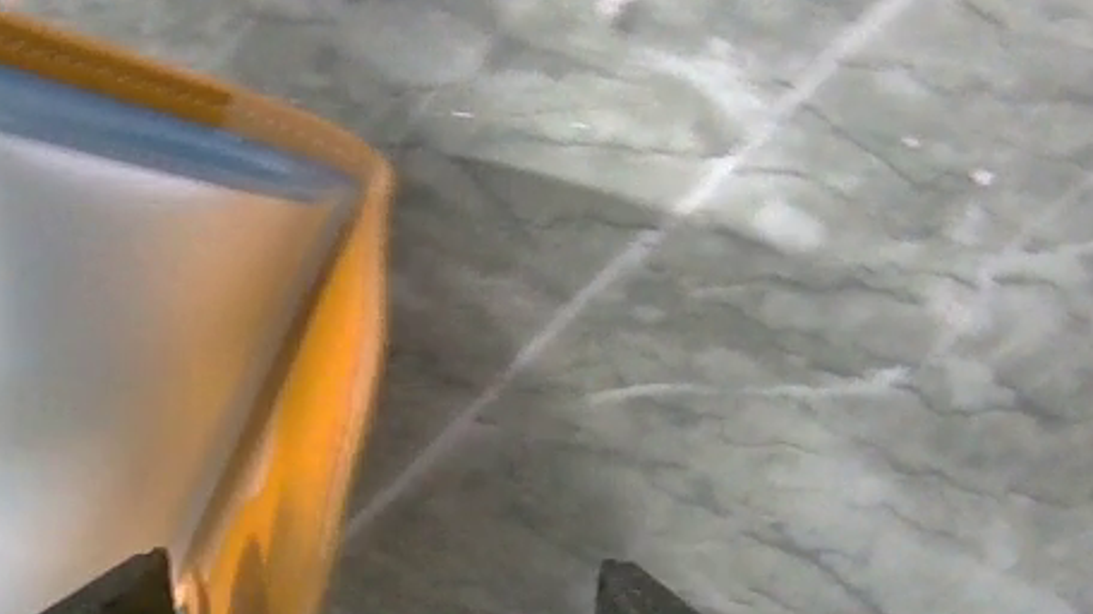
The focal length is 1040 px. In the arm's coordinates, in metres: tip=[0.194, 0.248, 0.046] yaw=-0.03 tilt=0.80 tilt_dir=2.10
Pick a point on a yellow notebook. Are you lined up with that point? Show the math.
Yellow notebook: pixel (250, 579)
Spot straight below the gripper: (489, 517)
Error right in the picture ~ -0.024 m
Error up in the picture ~ -0.004 m
Picture right, in the arm's axes = (cos(yaw), sin(yaw)) = (cos(-0.03), sin(-0.03)) = (1.000, -0.030)
Picture up, in the arm's axes = (-sin(yaw), cos(yaw)) = (0.030, 1.000)
Move = error right * picture right + error up * picture up = -0.024 * (1.000, -0.030) + (-0.004) * (0.030, 1.000) = (-0.024, -0.003) m
New position = tip + move = (0.194, 0.248) + (-0.024, -0.003) = (0.170, 0.245) m
Length of the move = sqrt((-0.024)**2 + (-0.003)**2) = 0.024 m
Lined up (within 0.02 m)? 0.024 >= 0.02, so no
